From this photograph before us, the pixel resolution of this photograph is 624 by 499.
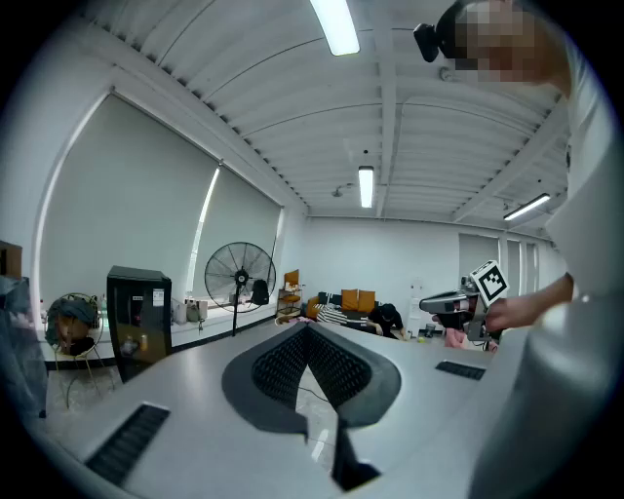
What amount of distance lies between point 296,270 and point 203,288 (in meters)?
2.25

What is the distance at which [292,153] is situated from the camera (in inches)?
78.45

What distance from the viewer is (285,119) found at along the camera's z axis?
54.23 inches

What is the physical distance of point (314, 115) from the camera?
1294 mm

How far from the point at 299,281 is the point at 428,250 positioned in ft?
10.97

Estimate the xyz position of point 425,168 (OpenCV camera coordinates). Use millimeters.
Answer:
(1734, -1241, 1696)

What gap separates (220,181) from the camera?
183.2 cm

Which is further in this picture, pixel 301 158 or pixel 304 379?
pixel 301 158

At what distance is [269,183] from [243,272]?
5.957 feet

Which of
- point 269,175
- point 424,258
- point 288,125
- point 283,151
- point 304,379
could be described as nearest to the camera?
point 304,379

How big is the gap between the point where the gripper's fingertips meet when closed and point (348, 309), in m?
3.48

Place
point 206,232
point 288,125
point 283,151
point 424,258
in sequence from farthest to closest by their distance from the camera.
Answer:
point 424,258 → point 283,151 → point 206,232 → point 288,125

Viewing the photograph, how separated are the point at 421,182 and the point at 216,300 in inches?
135.94

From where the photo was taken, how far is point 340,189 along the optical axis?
7.790 feet

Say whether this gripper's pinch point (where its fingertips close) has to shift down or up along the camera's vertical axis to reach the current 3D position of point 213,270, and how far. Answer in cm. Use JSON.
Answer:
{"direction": "down", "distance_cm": 14.8}

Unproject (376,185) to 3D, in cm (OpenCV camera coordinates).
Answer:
(120.4, -117.1, 238.4)

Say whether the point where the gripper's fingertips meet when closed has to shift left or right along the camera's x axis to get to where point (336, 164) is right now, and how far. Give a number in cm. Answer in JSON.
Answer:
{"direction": "right", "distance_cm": 42.2}

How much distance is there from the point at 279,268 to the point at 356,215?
231.7cm

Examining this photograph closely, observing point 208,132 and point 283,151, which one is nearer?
point 208,132

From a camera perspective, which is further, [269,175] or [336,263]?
[336,263]

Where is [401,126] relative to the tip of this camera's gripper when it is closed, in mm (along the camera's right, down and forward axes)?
(996, -1424, 1060)

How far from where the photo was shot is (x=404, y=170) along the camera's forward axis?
188.6 cm

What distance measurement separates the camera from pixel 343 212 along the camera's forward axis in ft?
12.39

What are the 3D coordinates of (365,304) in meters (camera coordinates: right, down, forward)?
(1.284, 1.248, 3.183)

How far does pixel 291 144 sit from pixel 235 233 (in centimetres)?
158.9

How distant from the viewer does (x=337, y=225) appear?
3.88 m

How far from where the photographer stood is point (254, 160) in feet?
6.59
